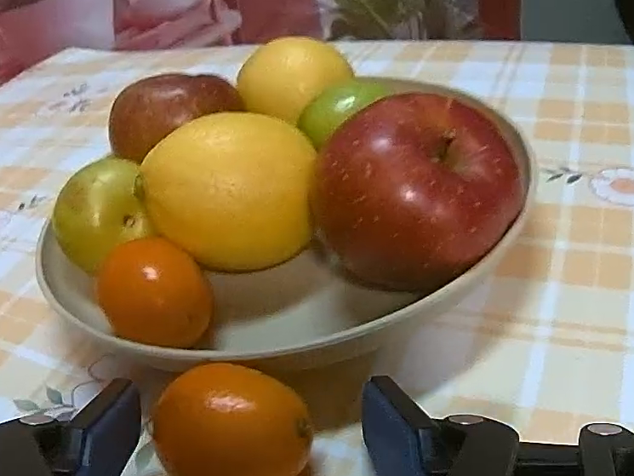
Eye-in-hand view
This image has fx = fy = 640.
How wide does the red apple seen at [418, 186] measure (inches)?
about 2.6in
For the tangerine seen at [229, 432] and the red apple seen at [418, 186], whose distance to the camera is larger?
the red apple
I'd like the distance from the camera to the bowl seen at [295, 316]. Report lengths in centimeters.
about 21.2cm
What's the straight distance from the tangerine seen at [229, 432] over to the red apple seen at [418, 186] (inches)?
about 3.3in
